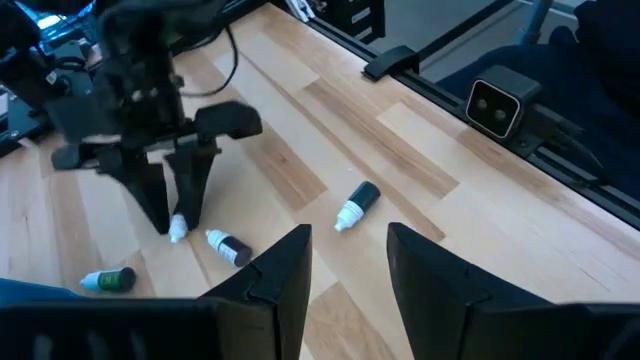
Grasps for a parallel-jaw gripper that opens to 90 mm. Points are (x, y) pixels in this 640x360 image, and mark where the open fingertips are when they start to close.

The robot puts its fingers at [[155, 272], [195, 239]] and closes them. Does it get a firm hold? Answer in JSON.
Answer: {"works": false, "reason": "misses"}

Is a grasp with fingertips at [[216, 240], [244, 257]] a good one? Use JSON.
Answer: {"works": false, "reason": "too_narrow"}

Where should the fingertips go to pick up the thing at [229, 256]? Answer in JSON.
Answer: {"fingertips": [[213, 266], [244, 229]]}

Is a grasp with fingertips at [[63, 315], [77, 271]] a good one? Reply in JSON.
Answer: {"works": false, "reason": "misses"}

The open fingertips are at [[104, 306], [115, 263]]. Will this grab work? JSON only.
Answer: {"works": true}

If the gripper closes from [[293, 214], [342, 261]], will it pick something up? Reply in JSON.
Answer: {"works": false, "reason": "misses"}

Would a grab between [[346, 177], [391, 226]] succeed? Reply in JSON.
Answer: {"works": true}

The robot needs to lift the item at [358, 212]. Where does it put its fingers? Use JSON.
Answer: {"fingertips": [[339, 200], [376, 222]]}

